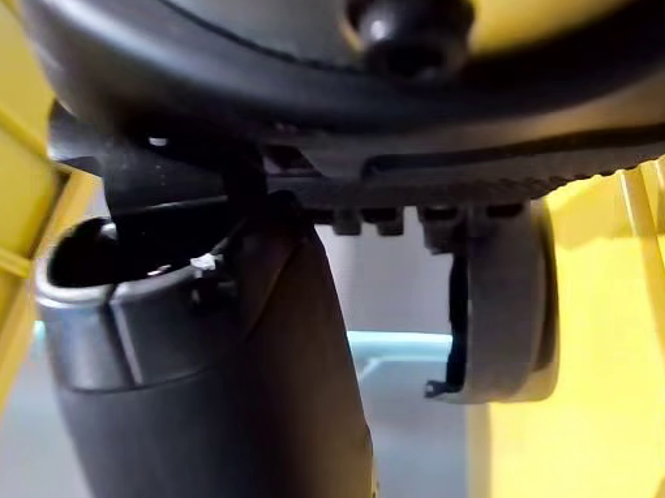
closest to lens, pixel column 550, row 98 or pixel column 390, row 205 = pixel column 550, row 98
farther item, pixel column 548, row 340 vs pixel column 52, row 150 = pixel column 548, row 340
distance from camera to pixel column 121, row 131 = 66 mm
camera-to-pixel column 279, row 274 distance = 64 mm
